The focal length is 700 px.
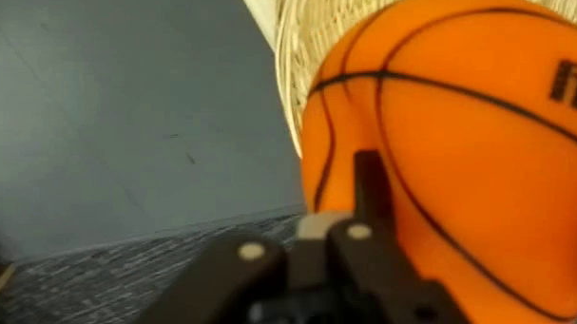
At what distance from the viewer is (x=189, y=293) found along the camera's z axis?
0.353ft

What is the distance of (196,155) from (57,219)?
25.50 inches

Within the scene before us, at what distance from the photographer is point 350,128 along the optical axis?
0.161 metres

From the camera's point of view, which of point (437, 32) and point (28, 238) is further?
point (28, 238)

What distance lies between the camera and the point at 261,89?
1751 mm

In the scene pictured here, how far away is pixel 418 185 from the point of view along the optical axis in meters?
0.149

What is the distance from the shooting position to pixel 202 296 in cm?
10.6

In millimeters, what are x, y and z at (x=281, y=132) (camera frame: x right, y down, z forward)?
(-16, -78, 1835)

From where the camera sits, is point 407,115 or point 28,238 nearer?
point 407,115

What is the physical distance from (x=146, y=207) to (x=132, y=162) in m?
0.189

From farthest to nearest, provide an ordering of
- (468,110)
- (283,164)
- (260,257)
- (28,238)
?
(28,238) → (283,164) → (468,110) → (260,257)

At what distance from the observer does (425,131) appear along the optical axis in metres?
0.151

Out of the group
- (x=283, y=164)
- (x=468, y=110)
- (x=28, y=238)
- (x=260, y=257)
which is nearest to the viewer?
(x=260, y=257)

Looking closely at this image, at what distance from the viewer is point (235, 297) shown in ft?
0.347

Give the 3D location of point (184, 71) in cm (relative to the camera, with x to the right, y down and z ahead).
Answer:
(-26.0, -23.1, 178.7)

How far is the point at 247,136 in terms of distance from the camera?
187.8 cm

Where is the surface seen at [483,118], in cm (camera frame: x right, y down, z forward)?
(4.3, -1.0, 14.9)

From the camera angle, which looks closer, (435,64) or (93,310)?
(435,64)

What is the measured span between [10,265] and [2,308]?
1.179 ft

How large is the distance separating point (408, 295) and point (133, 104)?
74.05 inches

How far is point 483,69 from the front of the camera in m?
0.152

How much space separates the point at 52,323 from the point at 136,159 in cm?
108.7

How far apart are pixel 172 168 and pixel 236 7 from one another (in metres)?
0.622
